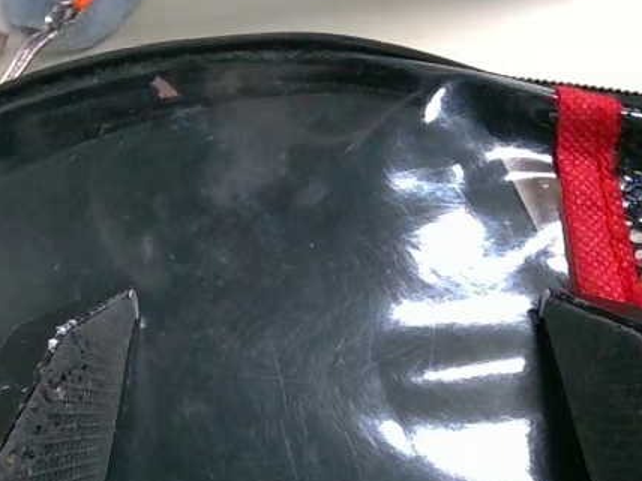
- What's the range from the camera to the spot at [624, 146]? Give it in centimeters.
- 11.4 centimeters
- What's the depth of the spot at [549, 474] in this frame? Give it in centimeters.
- 9.1 centimeters
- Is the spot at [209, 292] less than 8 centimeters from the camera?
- no
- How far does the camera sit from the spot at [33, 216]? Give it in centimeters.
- 11.4 centimeters
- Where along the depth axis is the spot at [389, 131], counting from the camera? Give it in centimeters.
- 12.2 centimeters
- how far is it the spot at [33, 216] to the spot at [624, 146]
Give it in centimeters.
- 11.5 centimeters
